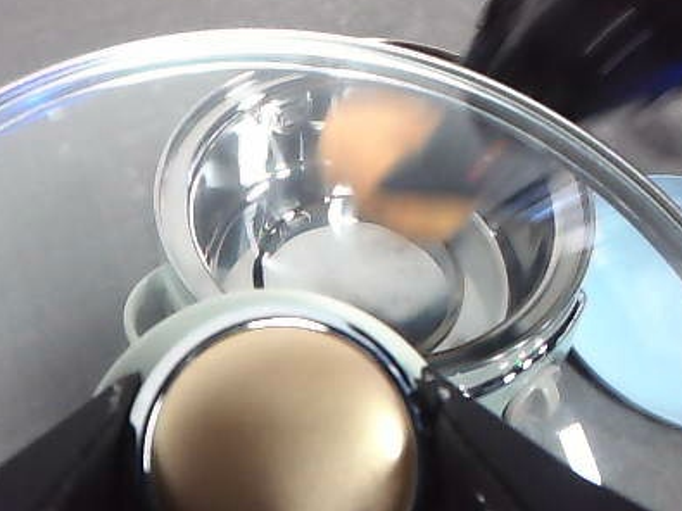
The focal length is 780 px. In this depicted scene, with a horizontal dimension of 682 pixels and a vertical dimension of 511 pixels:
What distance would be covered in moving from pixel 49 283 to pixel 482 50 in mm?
361

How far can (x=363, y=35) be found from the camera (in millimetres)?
709

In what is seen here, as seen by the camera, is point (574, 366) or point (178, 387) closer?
point (178, 387)

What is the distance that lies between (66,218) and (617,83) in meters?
0.423

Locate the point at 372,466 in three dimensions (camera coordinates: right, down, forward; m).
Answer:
(0.004, 0.028, 0.103)

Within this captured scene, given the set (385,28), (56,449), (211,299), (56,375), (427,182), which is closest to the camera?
(56,449)

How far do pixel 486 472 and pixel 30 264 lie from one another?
0.509 meters

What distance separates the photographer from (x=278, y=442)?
10.2 cm

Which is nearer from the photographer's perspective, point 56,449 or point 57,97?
point 56,449

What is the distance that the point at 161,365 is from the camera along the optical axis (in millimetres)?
110

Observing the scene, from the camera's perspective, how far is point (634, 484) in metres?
0.486

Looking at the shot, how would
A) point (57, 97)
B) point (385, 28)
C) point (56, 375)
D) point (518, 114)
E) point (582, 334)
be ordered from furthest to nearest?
point (385, 28), point (582, 334), point (56, 375), point (518, 114), point (57, 97)

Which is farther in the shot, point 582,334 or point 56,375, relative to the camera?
point 582,334

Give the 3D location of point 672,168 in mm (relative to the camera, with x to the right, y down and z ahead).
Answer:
(257, -68, 636)

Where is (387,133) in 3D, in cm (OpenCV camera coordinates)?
(1.3, -3.4, 22.0)

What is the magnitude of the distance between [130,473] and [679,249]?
0.134m

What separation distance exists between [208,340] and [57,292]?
1.511ft

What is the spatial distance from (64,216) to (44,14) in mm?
255

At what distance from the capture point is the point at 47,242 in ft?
1.830

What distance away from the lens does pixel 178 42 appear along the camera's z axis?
19.7cm

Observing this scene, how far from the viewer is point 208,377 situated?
106 millimetres

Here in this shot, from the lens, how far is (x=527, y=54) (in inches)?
11.23

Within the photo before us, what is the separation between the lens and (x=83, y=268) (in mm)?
547
